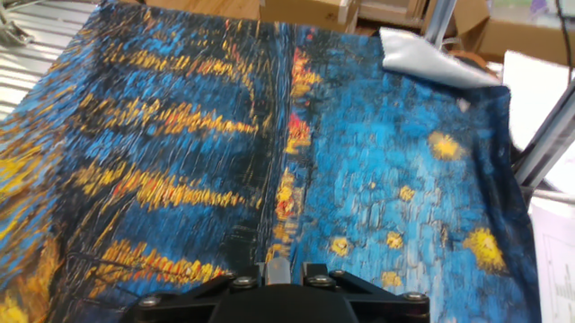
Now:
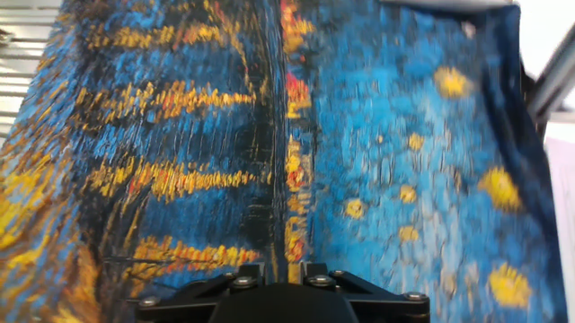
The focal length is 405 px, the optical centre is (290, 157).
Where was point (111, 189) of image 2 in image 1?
[95, 189]
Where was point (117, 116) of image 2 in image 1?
[118, 123]
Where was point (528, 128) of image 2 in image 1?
[515, 195]
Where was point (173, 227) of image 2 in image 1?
[151, 235]
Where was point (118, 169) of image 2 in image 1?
[107, 171]
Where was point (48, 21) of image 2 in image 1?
[69, 32]
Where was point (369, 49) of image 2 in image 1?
[370, 106]
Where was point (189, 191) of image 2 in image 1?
[174, 203]
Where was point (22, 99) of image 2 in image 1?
[25, 93]
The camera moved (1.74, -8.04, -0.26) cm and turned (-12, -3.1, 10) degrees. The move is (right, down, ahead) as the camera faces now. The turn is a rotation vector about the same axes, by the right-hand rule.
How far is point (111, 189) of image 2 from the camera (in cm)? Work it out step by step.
In image 1: (95, 189)
Lens distortion: small
Without the rotation = (95, 189) rotated by (12, 3.1, -10) degrees = (123, 135)
Shift in y = 135 - 189 = -54 px
Pixels from centre = 135 - 157 = -22 px
Depth = (focal length * move down - pixels from centre * move ahead) / shift = (405 * (-8.04) - (-22) * (-0.26)) / (-54) = (-3256.2 - 5.72) / (-54) = -3261.92 / (-54) = 60.4 cm
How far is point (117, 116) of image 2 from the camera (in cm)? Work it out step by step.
In image 1: (118, 123)
Lens distortion: small
Without the rotation = (118, 123) rotated by (12, 3.1, -10) degrees = (127, 66)
Shift in y = 66 - 116 = -50 px
Pixels from centre = 66 - 157 = -91 px
Depth = (focal length * move down - pixels from centre * move ahead) / shift = (405 * (-8.04) - (-91) * (-0.26)) / (-50) = (-3256.2 - 23.66) / (-50) = -3279.86 / (-50) = 65.6 cm
